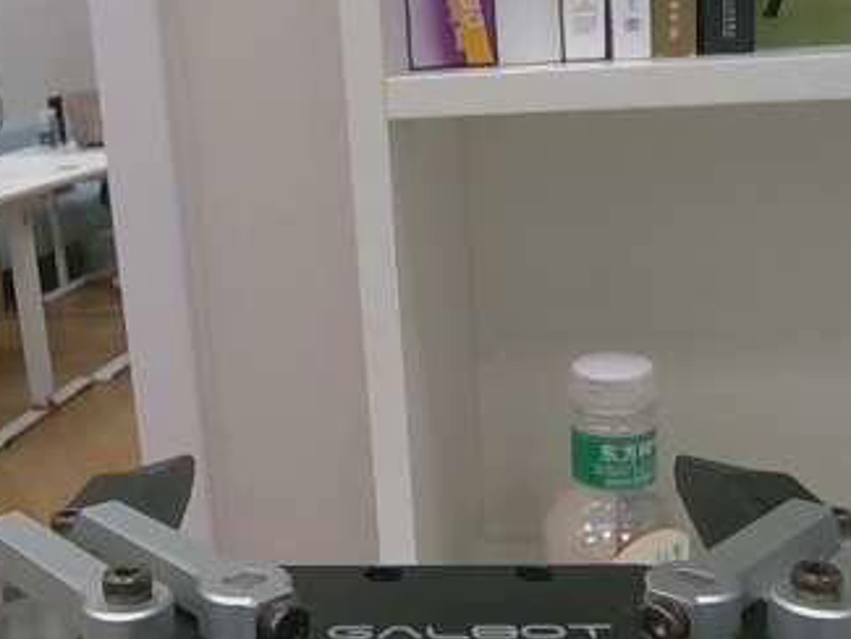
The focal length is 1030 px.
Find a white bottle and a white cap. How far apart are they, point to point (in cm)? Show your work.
White bottle: pixel (621, 511), depth ≈ 48.6 cm
White cap: pixel (608, 381), depth ≈ 47.8 cm
Difference in the image plane ≈ 6.4 cm
Depth difference = 48.6 − 47.8 = 0.8 cm
Distance = √(difference in the image plane² + depth difference²) = √(6.4² + 0.8²) = 6.4 cm
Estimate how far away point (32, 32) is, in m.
5.377
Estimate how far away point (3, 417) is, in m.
3.147
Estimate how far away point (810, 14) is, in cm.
51.4
